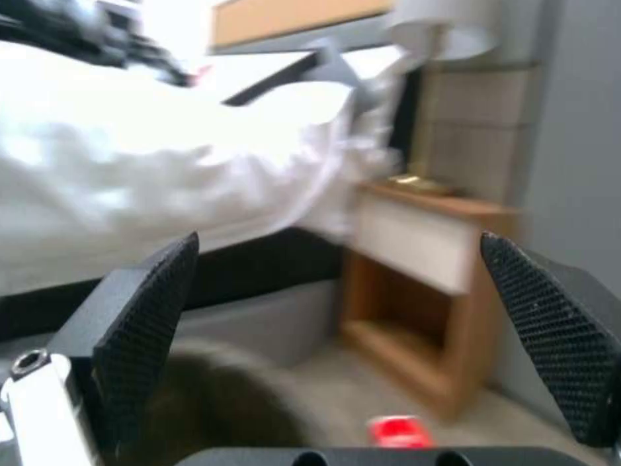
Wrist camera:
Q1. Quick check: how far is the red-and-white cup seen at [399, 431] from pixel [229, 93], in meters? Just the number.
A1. 0.734

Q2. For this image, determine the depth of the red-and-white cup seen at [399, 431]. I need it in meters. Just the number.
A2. 0.698

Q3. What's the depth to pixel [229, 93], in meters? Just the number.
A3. 0.831

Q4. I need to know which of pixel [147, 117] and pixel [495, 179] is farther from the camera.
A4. pixel [495, 179]

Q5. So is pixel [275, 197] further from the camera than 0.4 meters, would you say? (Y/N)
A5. Y

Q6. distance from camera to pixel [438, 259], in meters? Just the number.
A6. 0.841

